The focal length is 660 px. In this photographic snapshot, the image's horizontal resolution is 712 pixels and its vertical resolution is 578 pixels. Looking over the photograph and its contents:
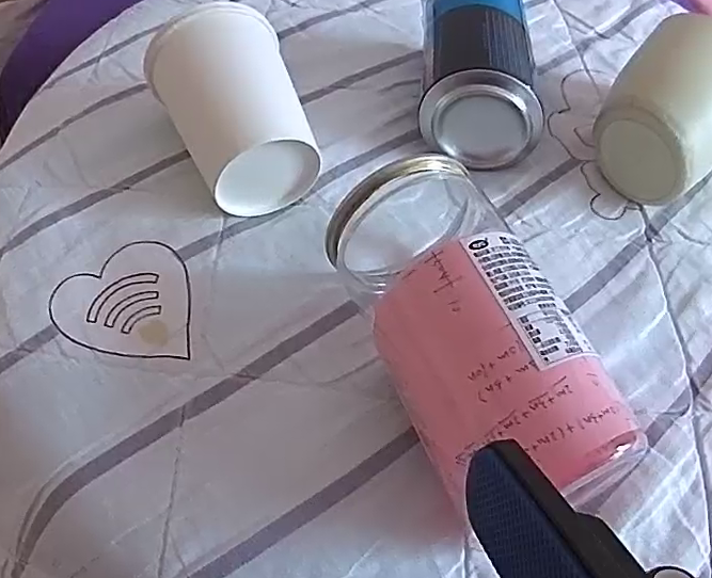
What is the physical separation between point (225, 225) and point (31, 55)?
1.660ft

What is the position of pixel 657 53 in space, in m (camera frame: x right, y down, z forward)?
(0.171, -0.121, 0.317)

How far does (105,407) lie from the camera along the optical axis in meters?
0.24

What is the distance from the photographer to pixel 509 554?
0.10 meters

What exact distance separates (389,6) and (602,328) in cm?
28.2

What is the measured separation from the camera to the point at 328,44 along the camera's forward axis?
409mm

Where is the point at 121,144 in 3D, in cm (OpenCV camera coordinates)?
(-12.6, -7.9, 33.6)

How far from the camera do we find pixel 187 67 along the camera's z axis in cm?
29.5

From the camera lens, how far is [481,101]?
0.31m

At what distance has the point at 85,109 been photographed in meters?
0.35

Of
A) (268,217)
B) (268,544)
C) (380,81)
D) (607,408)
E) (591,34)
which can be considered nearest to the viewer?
(607,408)

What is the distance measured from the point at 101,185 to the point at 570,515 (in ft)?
0.96

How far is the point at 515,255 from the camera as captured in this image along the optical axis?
22.4 centimetres

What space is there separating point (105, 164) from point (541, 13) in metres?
0.34

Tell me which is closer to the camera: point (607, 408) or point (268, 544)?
point (607, 408)

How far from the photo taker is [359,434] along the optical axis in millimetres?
246

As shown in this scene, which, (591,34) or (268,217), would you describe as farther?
(591,34)

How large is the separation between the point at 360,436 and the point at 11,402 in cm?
14.6

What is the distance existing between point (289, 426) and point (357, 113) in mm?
193

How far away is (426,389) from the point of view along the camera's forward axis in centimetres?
21.7

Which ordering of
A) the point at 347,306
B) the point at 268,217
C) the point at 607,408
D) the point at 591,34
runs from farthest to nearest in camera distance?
the point at 591,34
the point at 268,217
the point at 347,306
the point at 607,408

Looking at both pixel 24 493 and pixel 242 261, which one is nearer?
pixel 24 493

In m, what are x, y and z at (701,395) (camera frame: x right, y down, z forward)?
(0.158, 0.047, 0.264)
